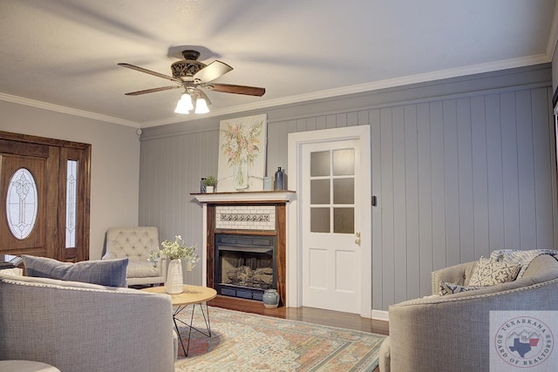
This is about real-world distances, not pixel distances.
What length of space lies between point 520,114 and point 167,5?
316 centimetres

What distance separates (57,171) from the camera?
5.30m

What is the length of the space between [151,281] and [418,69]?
13.1ft

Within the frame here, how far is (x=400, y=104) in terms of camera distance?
4.23 metres

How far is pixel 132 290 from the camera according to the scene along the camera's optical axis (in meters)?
2.28

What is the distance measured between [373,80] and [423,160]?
996 mm

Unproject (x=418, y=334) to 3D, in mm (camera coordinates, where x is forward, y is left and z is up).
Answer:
(1782, -624, -665)

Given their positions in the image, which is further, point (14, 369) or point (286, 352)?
point (286, 352)

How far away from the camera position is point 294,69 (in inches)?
153

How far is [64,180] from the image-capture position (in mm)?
5383

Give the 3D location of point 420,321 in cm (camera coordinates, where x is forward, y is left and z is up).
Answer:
(178, -63, -60)

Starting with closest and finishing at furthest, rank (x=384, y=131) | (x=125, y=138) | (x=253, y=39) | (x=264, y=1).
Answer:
(x=264, y=1)
(x=253, y=39)
(x=384, y=131)
(x=125, y=138)

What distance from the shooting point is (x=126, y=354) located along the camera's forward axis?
84.0 inches

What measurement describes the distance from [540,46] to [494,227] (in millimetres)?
1615

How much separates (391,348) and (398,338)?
0.10m

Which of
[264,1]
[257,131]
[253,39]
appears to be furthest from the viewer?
[257,131]

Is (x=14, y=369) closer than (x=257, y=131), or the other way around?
(x=14, y=369)

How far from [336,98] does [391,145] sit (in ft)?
2.84

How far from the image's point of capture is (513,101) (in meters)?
3.70

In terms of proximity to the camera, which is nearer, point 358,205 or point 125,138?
point 358,205

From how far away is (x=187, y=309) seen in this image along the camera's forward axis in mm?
4551

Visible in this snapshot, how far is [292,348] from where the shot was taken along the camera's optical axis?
3.34 m

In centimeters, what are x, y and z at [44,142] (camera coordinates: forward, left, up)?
(513, 302, 56)
